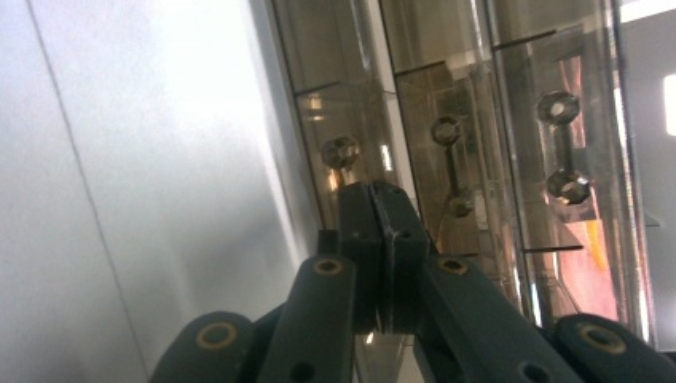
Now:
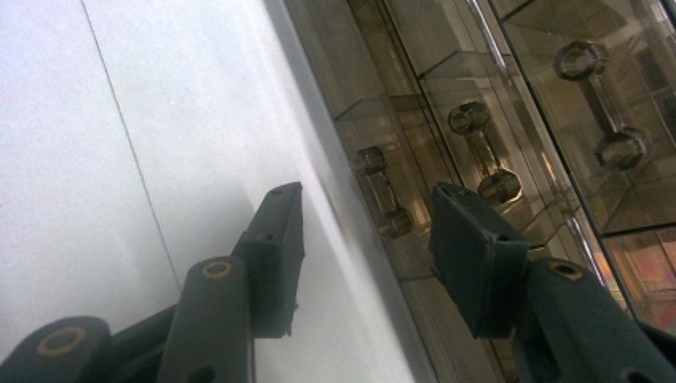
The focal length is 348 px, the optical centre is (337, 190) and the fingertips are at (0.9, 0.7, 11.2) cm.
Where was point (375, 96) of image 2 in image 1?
[353, 83]
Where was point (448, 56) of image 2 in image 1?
[436, 63]
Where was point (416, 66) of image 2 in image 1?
[400, 61]
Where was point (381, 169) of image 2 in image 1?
[348, 165]
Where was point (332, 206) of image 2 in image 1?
[285, 194]
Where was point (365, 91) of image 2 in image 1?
[343, 75]
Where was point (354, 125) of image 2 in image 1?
[322, 106]
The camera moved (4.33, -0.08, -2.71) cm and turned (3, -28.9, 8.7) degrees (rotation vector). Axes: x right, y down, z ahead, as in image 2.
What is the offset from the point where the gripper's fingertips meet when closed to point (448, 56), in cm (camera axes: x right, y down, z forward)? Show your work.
In image 1: (436, 63)
Lens distortion: small
Corrected for the turn = (436, 63) rotated by (-3, 28.9, -8.7) degrees = (645, 13)
Disparity in x = 645 - 448 = 197 px
Pixels from centre = 645 - 337 = 308 px
Depth = (focal length * move right - pixels from centre * move ahead) / disparity = (348 * 4.33 - 308 * (-2.71)) / 197 = (1506.84 - (-834.68)) / 197 = 2341.52 / 197 = 11.9 cm
Right of the camera = (x - centre x) * depth / focal length = (448 - 337) * 11.9 / 348 = 3.8 cm
Down from the camera = (y - centre y) * depth / focal length = (56 - 190) * 11.9 / 348 = -4.6 cm
From the fingertips = (right, down, depth) - fingertips = (3.8, -4.6, 11.9) - (0.9, 0.7, 11.2) = (2.9, -5.3, 0.7) cm
Between the fingers? no
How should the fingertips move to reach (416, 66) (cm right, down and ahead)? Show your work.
In image 1: (400, 61)
Lens distortion: small
Corrected for the turn = (400, 61) rotated by (-3, 28.9, -8.7) degrees = (588, 28)
Disparity in x = 588 - 416 = 172 px
Pixels from centre = 588 - 337 = 251 px
Depth = (focal length * move right - pixels from centre * move ahead) / disparity = (348 * 4.33 - 251 * (-2.71)) / 172 = (1506.84 - (-680.21)) / 172 = 2187.05 / 172 = 12.7 cm
Right of the camera = (x - centre x) * depth / focal length = (416 - 337) * 12.7 / 348 = 2.9 cm
Down from the camera = (y - centre y) * depth / focal length = (66 - 190) * 12.7 / 348 = -4.5 cm
From the fingertips = (right, down, depth) - fingertips = (2.9, -4.5, 12.7) - (0.9, 0.7, 11.2) = (2.0, -5.2, 1.5) cm
Between the fingers? no
